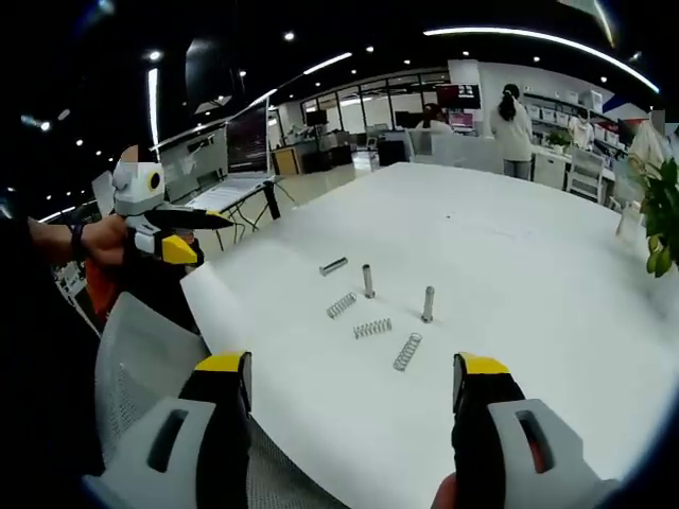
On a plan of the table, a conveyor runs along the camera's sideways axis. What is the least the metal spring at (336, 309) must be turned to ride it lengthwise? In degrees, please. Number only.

41

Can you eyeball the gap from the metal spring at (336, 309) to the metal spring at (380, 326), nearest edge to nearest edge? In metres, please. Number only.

0.04

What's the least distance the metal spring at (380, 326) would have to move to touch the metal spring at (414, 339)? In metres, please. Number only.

0.03

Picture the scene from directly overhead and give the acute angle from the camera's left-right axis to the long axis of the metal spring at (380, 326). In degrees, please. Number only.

9

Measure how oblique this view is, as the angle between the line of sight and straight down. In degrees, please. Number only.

58

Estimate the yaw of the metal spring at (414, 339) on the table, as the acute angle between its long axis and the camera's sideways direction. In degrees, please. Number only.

53

